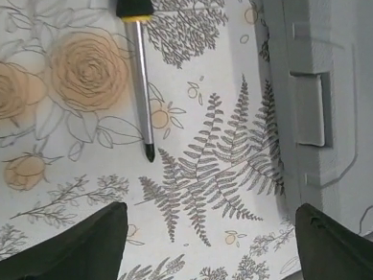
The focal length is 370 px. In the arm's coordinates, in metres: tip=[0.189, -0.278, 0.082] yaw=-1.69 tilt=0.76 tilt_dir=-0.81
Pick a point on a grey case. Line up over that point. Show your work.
Grey case: pixel (343, 74)
Going straight down, the gripper lands at: (143, 164)
Error right in the picture ≈ 0.096 m
Error up in the picture ≈ 0.049 m
Picture right, in the arm's axes = (cos(yaw), sin(yaw)) = (cos(-1.69), sin(-1.69)) = (-0.119, -0.993)
Picture up, in the arm's axes = (-sin(yaw), cos(yaw)) = (0.993, -0.119)
Move = error right × picture right + error up × picture up = 0.096 × (-0.119, -0.993) + 0.049 × (0.993, -0.119) = (0.037, -0.101) m
New position = tip + move = (0.189, -0.278) + (0.037, -0.101) = (0.226, -0.379) m
Length of the move = √(0.037² + (-0.101)²) = 0.108 m
Lined up to begin with (within 0.02 m)? 0.108 ≥ 0.02, so no
